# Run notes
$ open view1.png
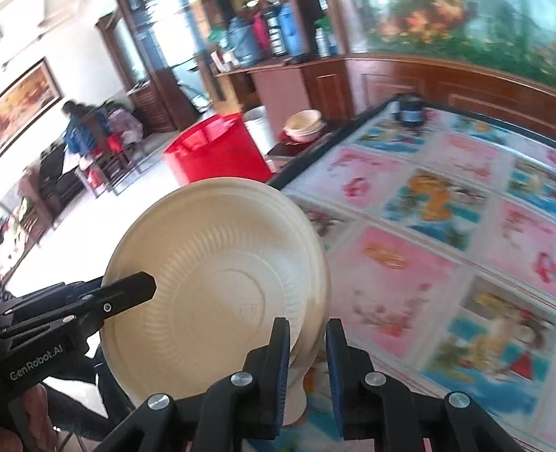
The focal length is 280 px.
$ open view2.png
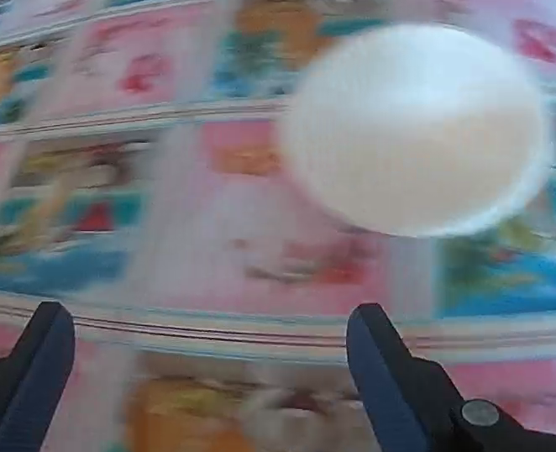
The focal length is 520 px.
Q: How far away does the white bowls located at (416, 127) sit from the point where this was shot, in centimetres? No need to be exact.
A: Approximately 27 cm.
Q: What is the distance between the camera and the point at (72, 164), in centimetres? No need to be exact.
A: Around 33 cm.
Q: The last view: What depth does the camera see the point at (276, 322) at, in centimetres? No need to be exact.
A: It's 24 cm away.
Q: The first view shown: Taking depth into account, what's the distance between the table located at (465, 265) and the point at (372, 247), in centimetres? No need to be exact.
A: Approximately 11 cm.
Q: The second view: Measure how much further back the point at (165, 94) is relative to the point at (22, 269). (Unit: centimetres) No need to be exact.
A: It's 6 cm farther away.
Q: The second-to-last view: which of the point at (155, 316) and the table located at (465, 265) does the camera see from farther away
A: The table located at (465, 265), it's more distant.
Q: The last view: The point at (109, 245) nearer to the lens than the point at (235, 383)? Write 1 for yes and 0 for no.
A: 0
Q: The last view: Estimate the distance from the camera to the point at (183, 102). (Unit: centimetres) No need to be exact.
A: It's about 34 cm away.
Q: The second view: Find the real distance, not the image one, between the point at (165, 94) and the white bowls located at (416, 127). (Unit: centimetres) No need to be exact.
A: That's roughly 18 cm.
